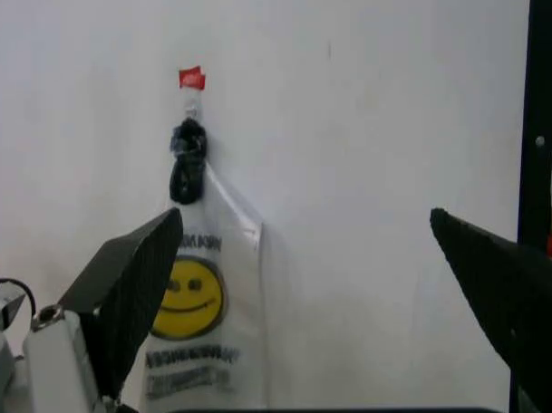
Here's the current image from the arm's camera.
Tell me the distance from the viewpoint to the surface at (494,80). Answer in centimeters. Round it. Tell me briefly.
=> It's about 38 cm away.
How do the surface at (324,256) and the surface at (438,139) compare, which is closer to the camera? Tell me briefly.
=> The surface at (438,139) is nearer the lens.
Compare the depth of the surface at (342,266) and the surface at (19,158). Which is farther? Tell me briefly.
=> The farther one is the surface at (19,158).
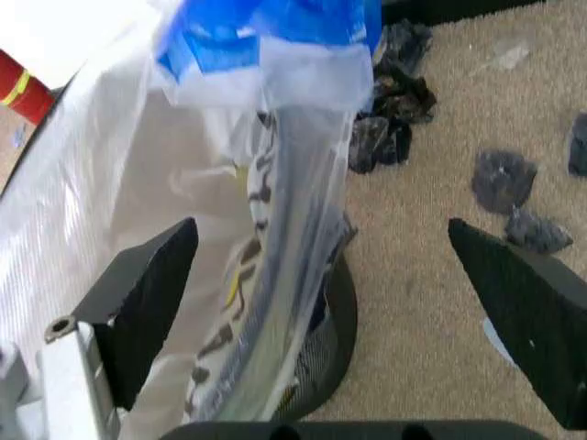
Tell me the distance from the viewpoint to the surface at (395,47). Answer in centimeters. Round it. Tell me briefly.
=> It's about 43 cm away.
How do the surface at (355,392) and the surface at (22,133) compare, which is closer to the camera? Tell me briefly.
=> The surface at (355,392) is nearer the lens.
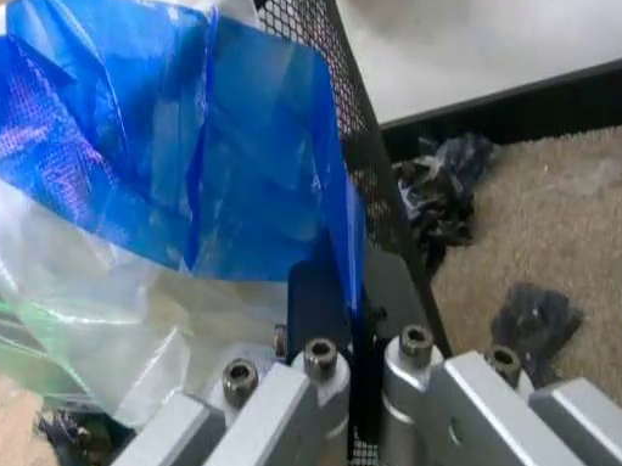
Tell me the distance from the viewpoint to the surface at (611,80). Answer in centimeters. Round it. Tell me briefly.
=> It's about 37 cm away.
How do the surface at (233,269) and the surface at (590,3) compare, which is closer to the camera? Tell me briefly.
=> The surface at (233,269) is nearer the lens.
